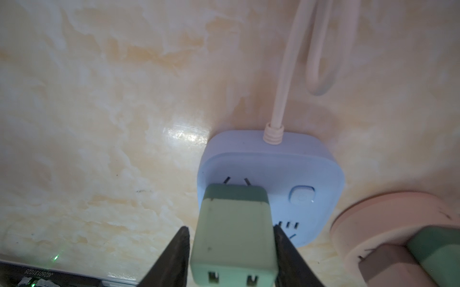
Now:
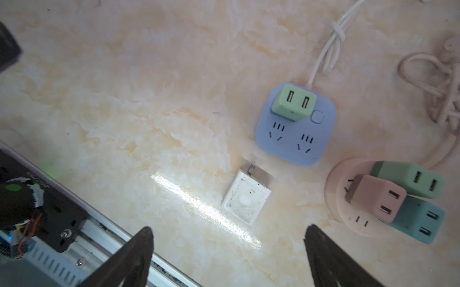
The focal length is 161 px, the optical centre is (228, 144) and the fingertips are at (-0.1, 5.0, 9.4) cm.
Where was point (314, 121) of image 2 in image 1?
[297, 203]
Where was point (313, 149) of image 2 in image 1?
[301, 233]
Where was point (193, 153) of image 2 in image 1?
[147, 232]
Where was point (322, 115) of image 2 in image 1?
[312, 192]
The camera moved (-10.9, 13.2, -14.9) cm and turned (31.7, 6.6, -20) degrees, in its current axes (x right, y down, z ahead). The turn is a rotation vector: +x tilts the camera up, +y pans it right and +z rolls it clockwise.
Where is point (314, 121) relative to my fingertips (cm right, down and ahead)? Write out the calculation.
Match in image 1: (297, 203)
Lens distortion: small
Without the rotation = (297, 203) rotated by (-31.7, -6.6, 20) degrees = (251, 374)
Parallax in y = 374 - 121 = 253 px
Pixels from centre = 374 - 144 = 230 px
Depth = (focal length × move down - pixels from centre × move ahead) / parallax = (161 × 13.2 - 230 × (-14.9)) / 253 = (2125.2 - (-3427)) / 253 = 5552.2 / 253 = 21.9 cm
Right of the camera ≈ 11.6 cm
Down from the camera ≈ -2.9 cm
Offset = (right, down, depth) - fingertips = (11.6, -2.9, 21.9) - (-0.1, 5.0, 9.4) = (11.7, -7.9, 12.5) cm
Between the fingers? no
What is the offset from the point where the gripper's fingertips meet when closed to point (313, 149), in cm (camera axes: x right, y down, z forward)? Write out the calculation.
Match in image 1: (301, 233)
Lens distortion: small
Without the rotation = (301, 233) rotated by (-31.7, -6.6, 20) degrees = (246, 460)
Parallax in y = 460 - 149 = 311 px
Pixels from centre = 460 - 144 = 316 px
Depth = (focal length × move down - pixels from centre × move ahead) / parallax = (161 × 13.2 - 316 × (-14.9)) / 311 = (2125.2 - (-4708.4)) / 311 = 6833.6 / 311 = 22.0 cm
Right of the camera = (x - centre x) × depth / focal length = (313 - 228) × 22.0 / 161 = 11.6 cm
Down from the camera = (y - centre y) × depth / focal length = (149 - 144) × 22.0 / 161 = 0.7 cm
Offset = (right, down, depth) - fingertips = (11.6, 0.7, 22.0) - (-0.1, 5.0, 9.4) = (11.7, -4.3, 12.6) cm
Between the fingers? no
